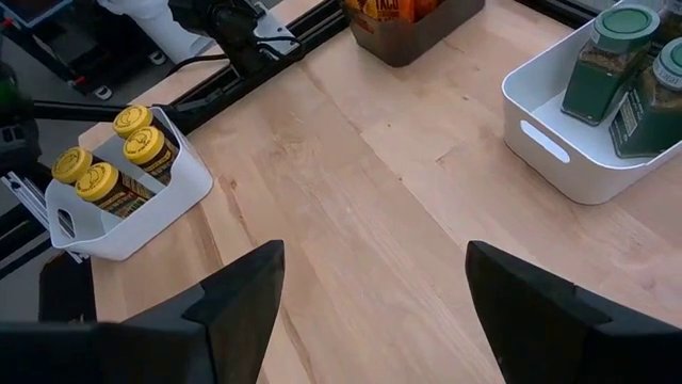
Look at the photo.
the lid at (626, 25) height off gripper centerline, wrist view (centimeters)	9 up
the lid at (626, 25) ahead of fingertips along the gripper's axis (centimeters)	22
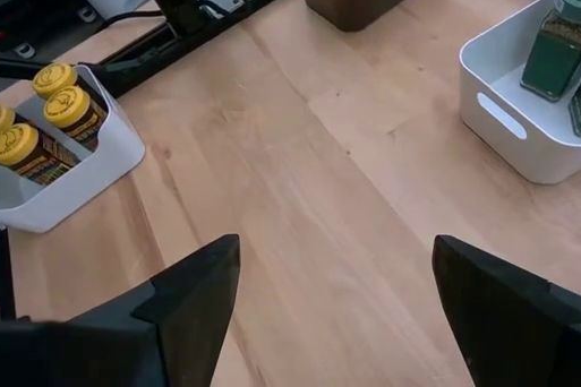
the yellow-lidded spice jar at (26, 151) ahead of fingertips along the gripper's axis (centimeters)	28
